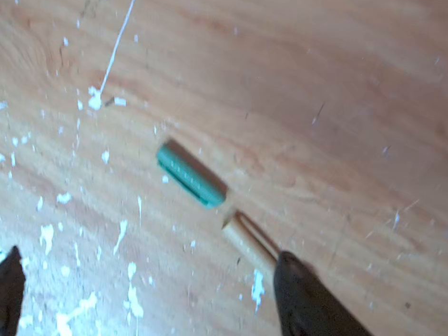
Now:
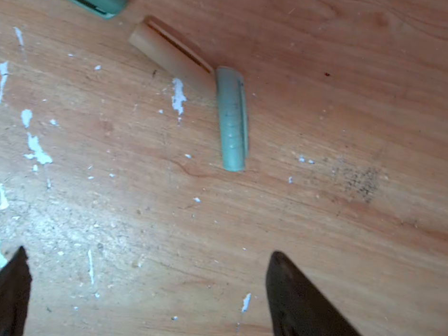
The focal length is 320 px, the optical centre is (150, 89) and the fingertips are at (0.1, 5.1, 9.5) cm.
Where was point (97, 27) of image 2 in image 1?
[198, 211]
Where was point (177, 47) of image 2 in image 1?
[261, 245]
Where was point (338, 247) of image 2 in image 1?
out of view
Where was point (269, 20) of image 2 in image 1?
[347, 238]
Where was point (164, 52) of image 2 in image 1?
[250, 246]
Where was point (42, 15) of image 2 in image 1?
[159, 193]
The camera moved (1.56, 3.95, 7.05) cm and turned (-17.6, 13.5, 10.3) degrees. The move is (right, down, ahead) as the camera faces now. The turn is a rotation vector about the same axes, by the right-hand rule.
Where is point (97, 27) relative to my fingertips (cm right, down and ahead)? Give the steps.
Match in image 1: (198, 211)
Lens distortion: small, but non-square pixels can throw off triangulation
Depth by eye ≈ 18.8 cm
Right of the camera ≈ -3.1 cm
Down from the camera ≈ -3.4 cm
From the fingertips = (right, down, depth) − fingertips = (-3.1, -3.4, 18.8) − (0.1, 5.1, 9.5) = (-3.2, -8.5, 9.3) cm
Between the fingers? no
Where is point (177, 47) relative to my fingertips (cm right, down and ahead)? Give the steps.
Match in image 1: (261, 245)
Lens distortion: small, but non-square pixels can throw off triangulation
Depth by eye ≈ 19.0 cm
Right of the camera ≈ 1.6 cm
Down from the camera ≈ -2.3 cm
From the fingertips = (right, down, depth) − fingertips = (1.6, -2.3, 19.0) − (0.1, 5.1, 9.5) = (1.5, -7.4, 9.5) cm
Between the fingers? no
